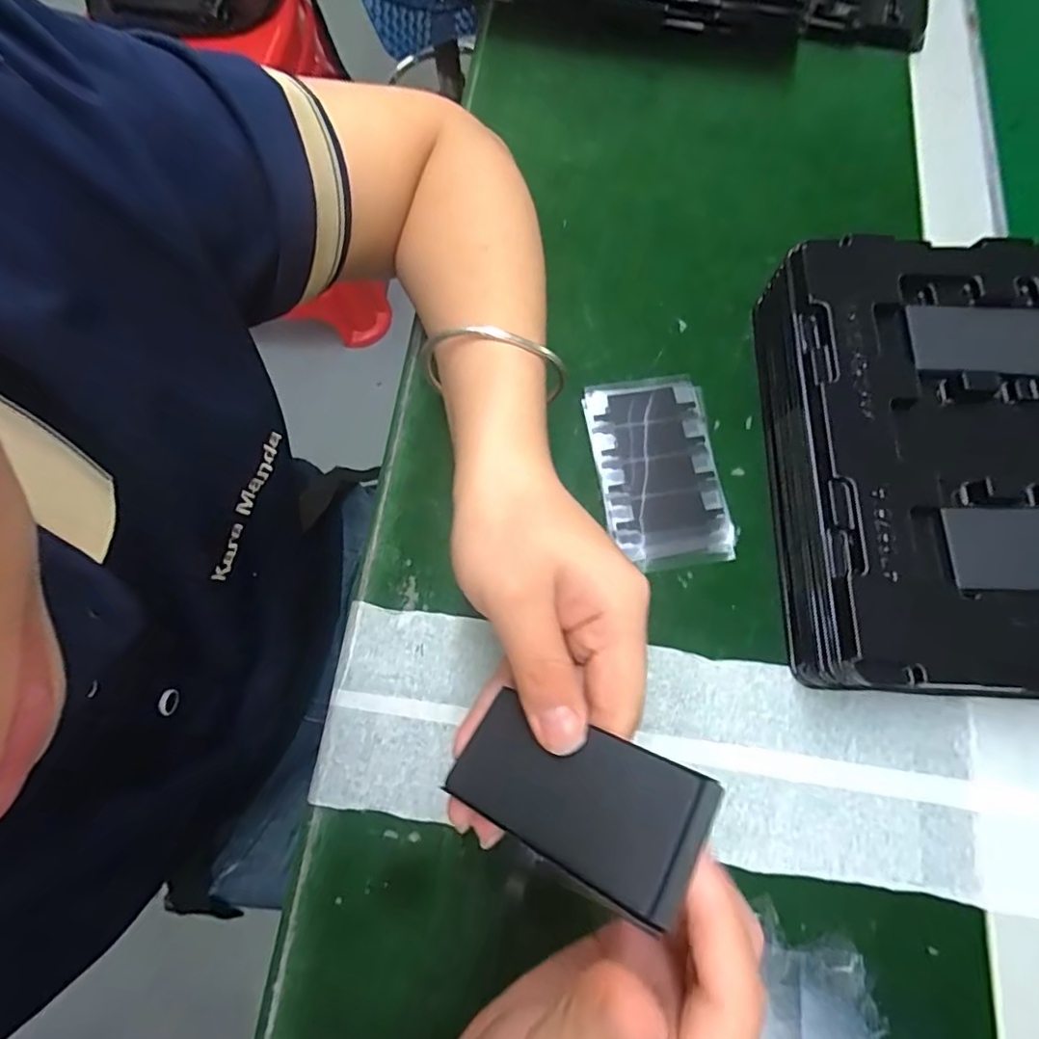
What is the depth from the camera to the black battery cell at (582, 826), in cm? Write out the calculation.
Edges: (458, 757), (696, 863)
True size parallel to the image plane ≈ 7.7 cm
Apparent size = √((696 - 458)² + (863 - 757)²) = 261 px
Focal length ≈ 570 px
Depth = focal length × true size / apparent size = 570 × 7.7 / 261 = 16.8 cm
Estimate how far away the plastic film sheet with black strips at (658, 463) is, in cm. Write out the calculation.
Edges: (639, 381), (678, 567)
True size parallel to the image plane ≈ 10.2 cm
Apparent size = √((678 - 639)² + (567 - 381)²) = 190 px
Depth = focal length × true size / apparent size = 570 × 10.2 / 190 = 30.6 cm
